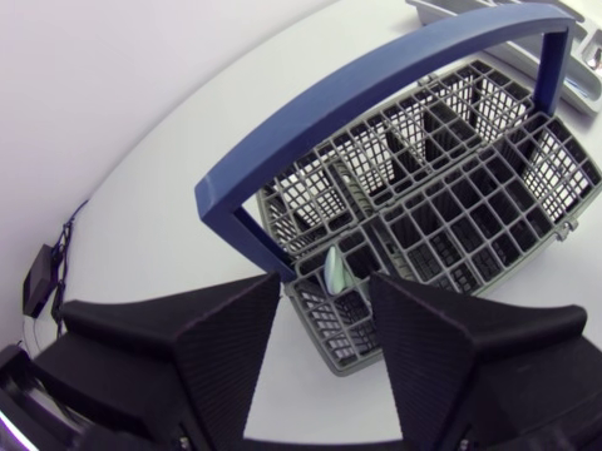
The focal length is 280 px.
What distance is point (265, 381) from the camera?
26.7cm

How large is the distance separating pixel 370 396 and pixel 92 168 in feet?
2.356

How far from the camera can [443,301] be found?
0.063m

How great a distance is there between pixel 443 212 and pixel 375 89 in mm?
115

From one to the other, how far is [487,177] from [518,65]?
28.7cm

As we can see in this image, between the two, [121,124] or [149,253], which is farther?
[121,124]

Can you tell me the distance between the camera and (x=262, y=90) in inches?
17.60

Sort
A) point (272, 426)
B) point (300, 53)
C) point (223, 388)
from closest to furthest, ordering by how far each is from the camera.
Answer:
point (223, 388) → point (272, 426) → point (300, 53)

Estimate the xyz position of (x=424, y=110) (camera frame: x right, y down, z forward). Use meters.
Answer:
(0.087, -0.081, 0.176)

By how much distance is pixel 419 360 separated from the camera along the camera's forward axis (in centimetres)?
6.2

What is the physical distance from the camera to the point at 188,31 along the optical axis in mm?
443

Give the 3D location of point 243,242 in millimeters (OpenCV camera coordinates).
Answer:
(-25, 7, 121)

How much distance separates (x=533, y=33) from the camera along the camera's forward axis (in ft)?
0.213

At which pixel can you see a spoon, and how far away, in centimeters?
(336, 268), 15.5 centimeters

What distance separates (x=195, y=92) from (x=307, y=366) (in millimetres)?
573

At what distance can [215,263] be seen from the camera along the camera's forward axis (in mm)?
347

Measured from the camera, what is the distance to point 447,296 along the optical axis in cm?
6.8

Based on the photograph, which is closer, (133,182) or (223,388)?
(223,388)
